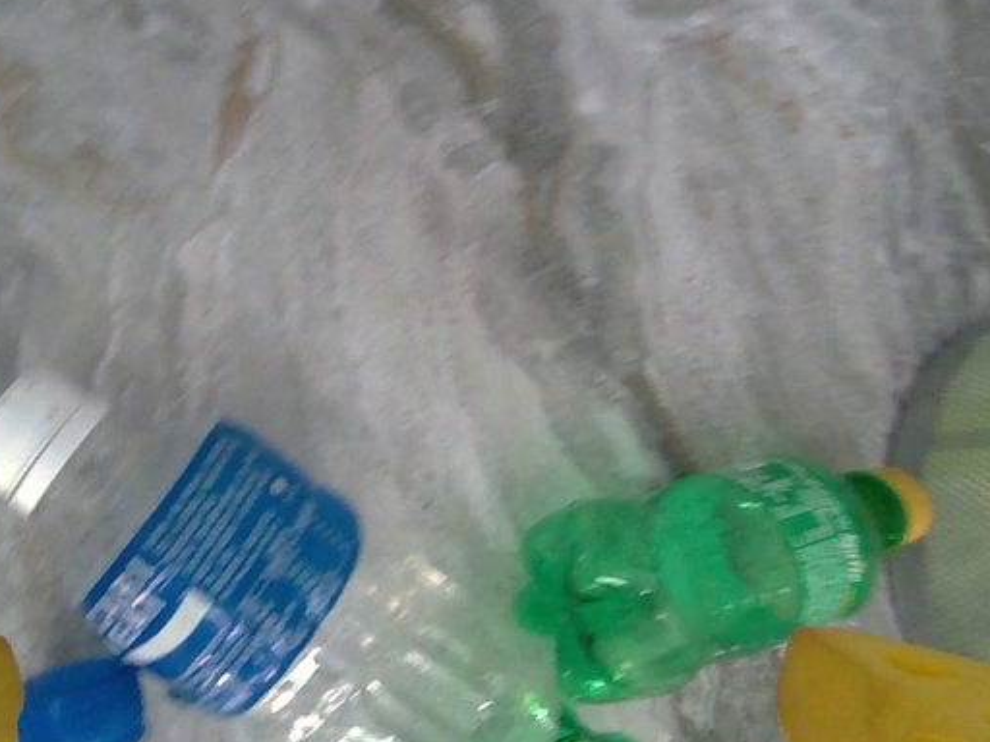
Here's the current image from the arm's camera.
<question>Seen by the camera, which item is not farther left, the green bottle @ 698,572 or the blue Pepsi label @ 240,563?</question>
<answer>the green bottle</answer>
<question>If the green bottle @ 698,572 is pushed straight away from the blue Pepsi label @ 240,563, which way does the green bottle @ 698,572 slide in the image, left or right?</question>
<answer>right</answer>
